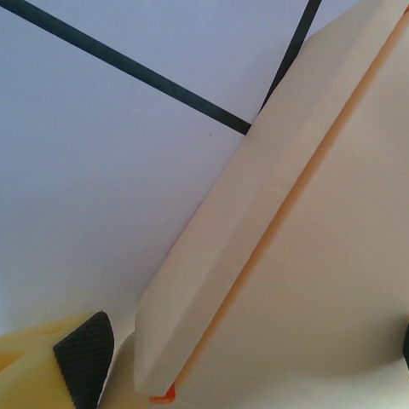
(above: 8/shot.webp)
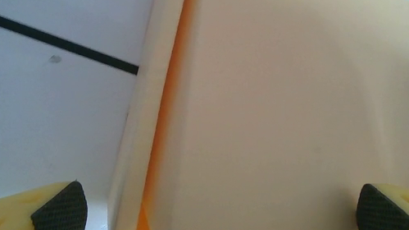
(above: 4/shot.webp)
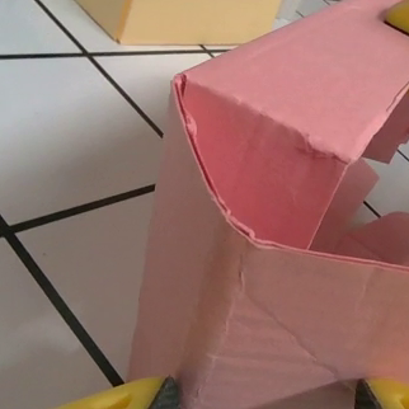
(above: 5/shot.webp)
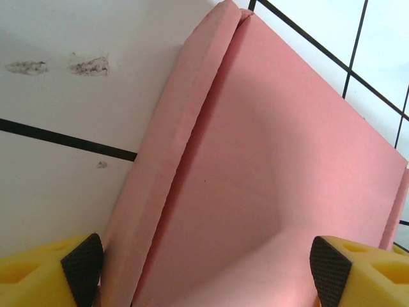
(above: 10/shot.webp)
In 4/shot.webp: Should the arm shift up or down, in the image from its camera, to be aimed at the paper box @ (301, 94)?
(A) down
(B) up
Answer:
B
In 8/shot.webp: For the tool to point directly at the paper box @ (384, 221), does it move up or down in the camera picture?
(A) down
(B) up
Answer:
B
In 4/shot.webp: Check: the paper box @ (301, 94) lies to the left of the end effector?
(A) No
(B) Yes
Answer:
A
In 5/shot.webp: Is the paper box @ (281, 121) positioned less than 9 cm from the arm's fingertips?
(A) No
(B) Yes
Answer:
B
